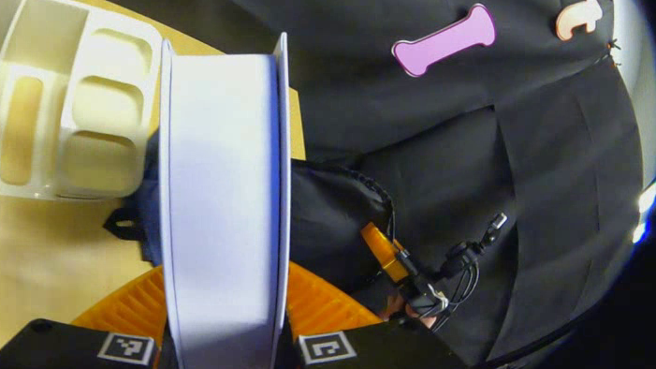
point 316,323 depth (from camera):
93mm.
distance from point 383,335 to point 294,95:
850mm.
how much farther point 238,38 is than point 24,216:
303mm.
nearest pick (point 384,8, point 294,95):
Point 384,8.
